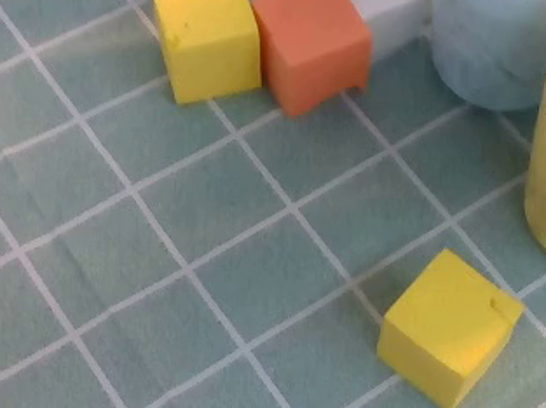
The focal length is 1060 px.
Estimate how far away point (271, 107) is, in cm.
43.5
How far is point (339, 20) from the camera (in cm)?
41.0
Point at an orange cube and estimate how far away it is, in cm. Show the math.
Position in the image: (314, 37)
Endpoints: (261, 63), (363, 21)
Span in the image = √((363 − 261)² + (63 − 21)²) = 110 px
Real span ≈ 4.3 cm
Distance from the camera = focal length × real span / span in the image = 1060 × 4.3 / 110 = 41.4 cm
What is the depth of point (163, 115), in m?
0.43
